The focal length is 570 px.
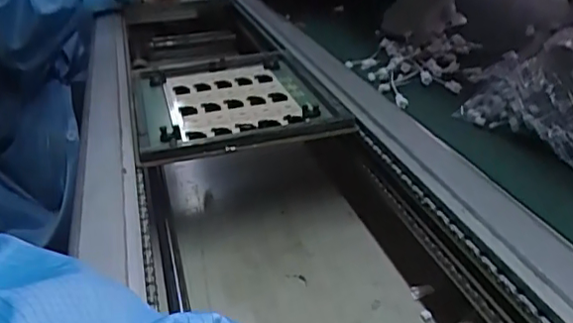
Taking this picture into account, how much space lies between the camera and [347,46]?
39.81 inches

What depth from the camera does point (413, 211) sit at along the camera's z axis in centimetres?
45.7

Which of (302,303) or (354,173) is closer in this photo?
(302,303)

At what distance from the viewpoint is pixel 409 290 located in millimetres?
484

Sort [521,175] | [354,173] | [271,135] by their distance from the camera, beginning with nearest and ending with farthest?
[521,175] → [271,135] → [354,173]

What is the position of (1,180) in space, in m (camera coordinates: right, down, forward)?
(-0.562, 0.038, 1.116)

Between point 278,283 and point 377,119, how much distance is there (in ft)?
0.59

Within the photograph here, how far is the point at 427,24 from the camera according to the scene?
771 mm

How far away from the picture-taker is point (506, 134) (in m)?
0.49

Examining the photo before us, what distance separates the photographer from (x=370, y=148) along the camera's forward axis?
525mm

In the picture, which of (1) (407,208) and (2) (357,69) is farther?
(2) (357,69)

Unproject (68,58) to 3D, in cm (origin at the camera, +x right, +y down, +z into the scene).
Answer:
(-40.1, -18.9, 104.2)

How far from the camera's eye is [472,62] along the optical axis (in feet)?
2.07

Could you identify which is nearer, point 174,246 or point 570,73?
point 570,73

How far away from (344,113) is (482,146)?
0.14 m

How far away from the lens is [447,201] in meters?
0.41

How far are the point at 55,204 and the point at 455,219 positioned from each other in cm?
98.0

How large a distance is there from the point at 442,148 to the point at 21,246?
0.34m

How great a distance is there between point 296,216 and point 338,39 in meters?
0.44

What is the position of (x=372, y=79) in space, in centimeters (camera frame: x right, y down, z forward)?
(9.8, -9.3, 64.4)

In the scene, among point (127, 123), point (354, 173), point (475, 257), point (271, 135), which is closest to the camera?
point (475, 257)

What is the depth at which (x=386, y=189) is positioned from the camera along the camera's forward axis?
50.2cm

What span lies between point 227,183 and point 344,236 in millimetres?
168
